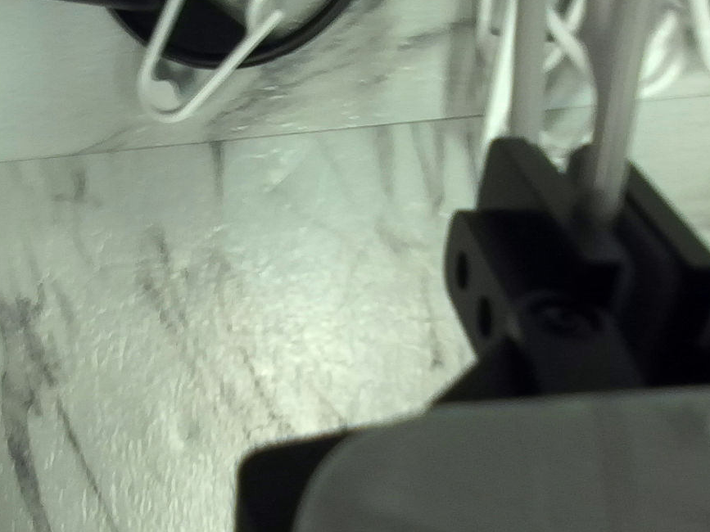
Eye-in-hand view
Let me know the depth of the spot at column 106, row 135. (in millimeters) 455 mm
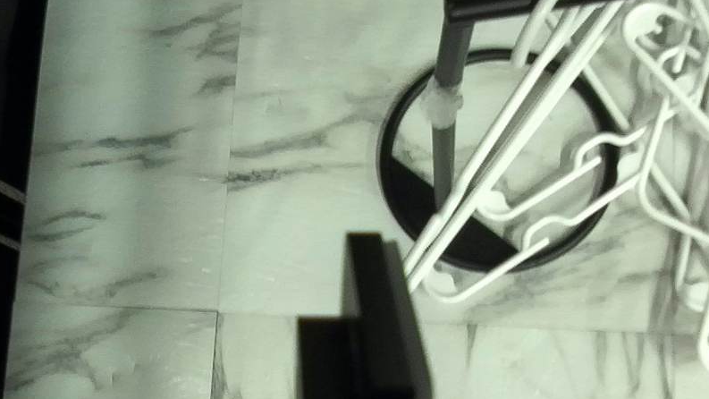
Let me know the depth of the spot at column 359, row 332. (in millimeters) 123 mm
